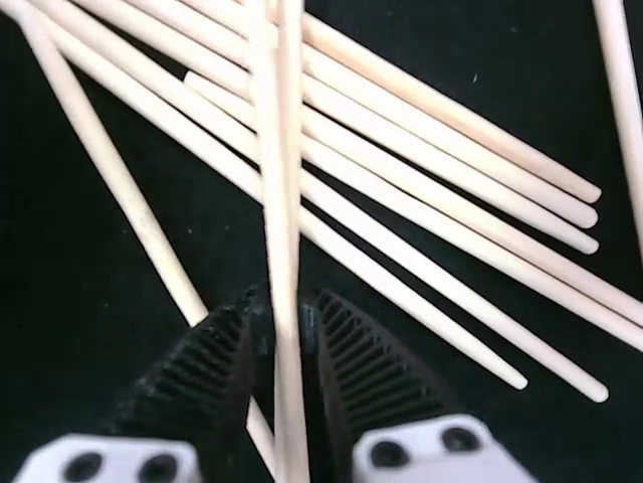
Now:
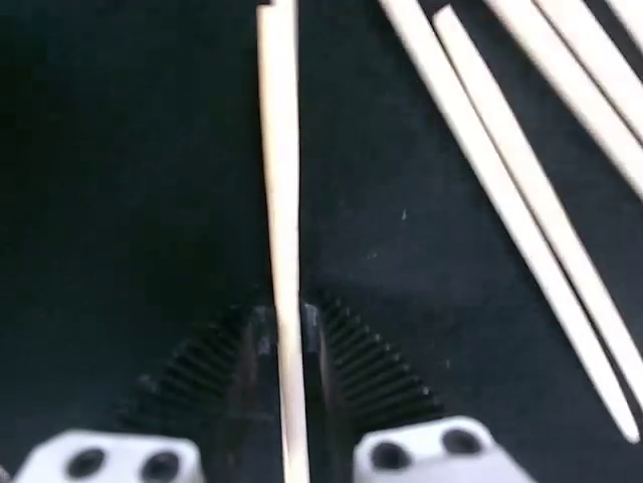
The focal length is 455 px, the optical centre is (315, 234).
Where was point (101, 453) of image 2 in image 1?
on the gripper
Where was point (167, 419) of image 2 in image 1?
on the gripper
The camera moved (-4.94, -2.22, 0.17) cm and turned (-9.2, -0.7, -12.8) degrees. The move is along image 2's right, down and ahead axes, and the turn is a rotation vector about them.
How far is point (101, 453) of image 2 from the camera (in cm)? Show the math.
In image 1: it moves with the camera, so can't triangulate
Depth by eye ≈ 7.4 cm
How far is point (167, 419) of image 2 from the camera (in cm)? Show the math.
In image 1: it moves with the camera, so can't triangulate
Depth by eye ≈ 8.3 cm
